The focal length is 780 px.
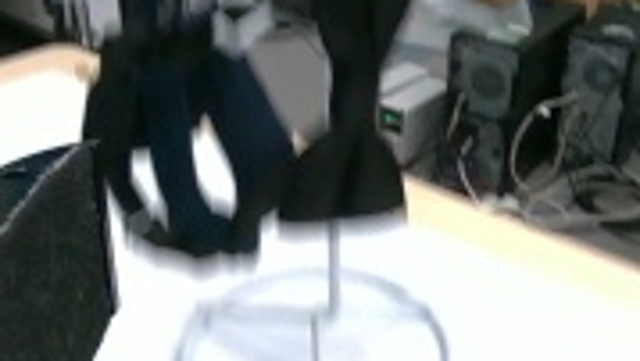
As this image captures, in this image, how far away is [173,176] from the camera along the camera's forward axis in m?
0.278

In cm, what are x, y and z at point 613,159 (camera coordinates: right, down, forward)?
(68.9, -5.1, 179.0)

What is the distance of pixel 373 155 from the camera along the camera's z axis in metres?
0.260

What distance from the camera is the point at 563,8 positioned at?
179.9 centimetres

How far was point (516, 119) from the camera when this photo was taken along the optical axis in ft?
5.593

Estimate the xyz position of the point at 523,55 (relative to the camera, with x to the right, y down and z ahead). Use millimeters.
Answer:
(431, -264, 1612)

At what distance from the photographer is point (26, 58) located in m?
0.793

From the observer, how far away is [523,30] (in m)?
1.667

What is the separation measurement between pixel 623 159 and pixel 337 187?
5.693 feet

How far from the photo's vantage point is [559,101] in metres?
1.752

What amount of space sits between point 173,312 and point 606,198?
148.3cm

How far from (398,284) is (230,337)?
10.0cm

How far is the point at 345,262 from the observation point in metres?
0.461

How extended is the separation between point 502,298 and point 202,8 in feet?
0.822

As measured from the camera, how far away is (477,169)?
1.787 metres

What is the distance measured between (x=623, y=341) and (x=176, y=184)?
0.825 ft

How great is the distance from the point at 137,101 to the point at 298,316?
19.0 cm

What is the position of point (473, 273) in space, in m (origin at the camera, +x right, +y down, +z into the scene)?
(0.090, 0.054, 0.450)
